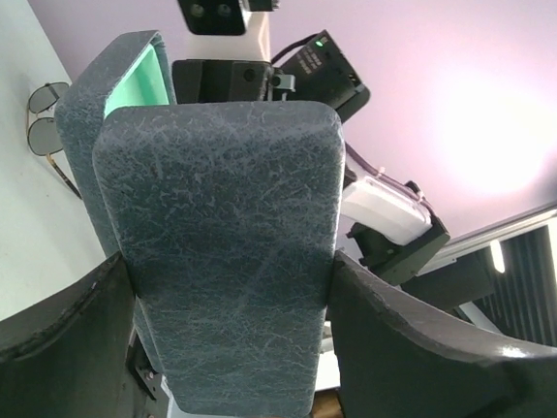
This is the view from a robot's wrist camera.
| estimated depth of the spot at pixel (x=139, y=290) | 0.13 m. |
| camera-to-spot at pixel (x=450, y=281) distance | 1.09 m. |
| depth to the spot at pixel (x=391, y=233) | 0.53 m. |
